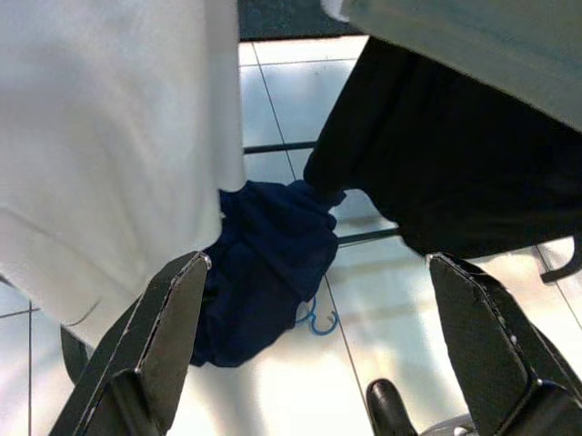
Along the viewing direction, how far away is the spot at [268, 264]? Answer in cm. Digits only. 66.6
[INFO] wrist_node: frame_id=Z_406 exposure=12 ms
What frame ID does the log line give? The frame ID is Z_406.
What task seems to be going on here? Handling laundry
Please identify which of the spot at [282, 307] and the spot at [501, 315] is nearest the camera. spot at [501, 315]
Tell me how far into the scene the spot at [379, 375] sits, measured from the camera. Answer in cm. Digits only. 72.4
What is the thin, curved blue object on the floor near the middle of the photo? Part of a clothes hanger
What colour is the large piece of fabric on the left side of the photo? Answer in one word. White
